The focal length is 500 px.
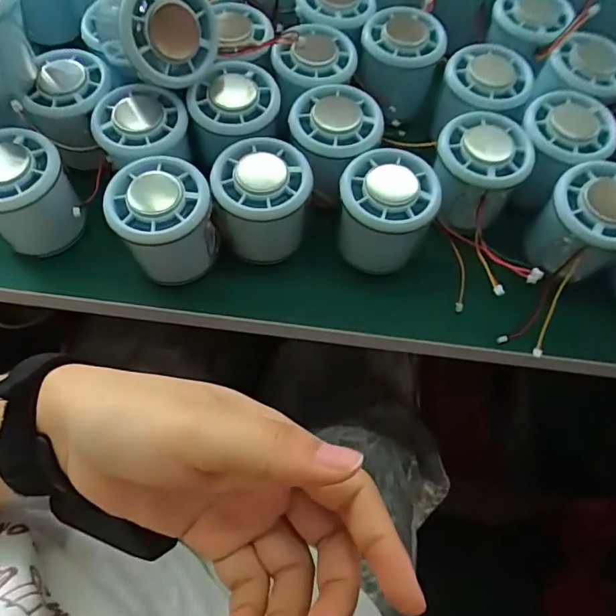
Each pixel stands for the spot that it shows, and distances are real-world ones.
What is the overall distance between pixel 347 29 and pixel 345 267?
16.7 centimetres

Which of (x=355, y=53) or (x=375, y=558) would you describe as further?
(x=355, y=53)

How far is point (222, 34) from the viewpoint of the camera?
32.6 centimetres

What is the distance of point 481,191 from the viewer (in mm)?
300

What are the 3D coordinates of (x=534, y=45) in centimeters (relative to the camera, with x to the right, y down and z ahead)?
(16.0, -18.5, 35.2)

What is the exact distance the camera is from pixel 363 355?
0.460 metres

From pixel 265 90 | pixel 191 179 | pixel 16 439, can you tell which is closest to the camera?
pixel 16 439

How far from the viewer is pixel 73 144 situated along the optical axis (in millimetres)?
308

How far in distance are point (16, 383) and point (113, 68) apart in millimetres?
219

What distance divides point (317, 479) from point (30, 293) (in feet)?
0.788

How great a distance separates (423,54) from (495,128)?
7.7 cm

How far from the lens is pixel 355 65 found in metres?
0.334

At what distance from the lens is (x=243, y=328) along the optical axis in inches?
12.75

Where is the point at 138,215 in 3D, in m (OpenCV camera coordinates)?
(-0.092, -0.050, 0.271)

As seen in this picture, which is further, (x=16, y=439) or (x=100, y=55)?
(x=100, y=55)

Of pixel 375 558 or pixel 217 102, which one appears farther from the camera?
pixel 217 102

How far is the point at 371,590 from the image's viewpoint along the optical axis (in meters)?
0.336

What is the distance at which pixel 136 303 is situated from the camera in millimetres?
309

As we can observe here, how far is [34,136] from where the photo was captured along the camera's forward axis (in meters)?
0.289

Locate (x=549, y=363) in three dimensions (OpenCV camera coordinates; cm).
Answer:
(15.1, 3.5, 31.2)

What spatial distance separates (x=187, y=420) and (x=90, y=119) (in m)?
0.225

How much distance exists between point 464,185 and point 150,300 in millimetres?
203

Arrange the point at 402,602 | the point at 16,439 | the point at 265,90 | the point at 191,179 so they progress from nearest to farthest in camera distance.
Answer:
the point at 402,602 < the point at 16,439 < the point at 191,179 < the point at 265,90
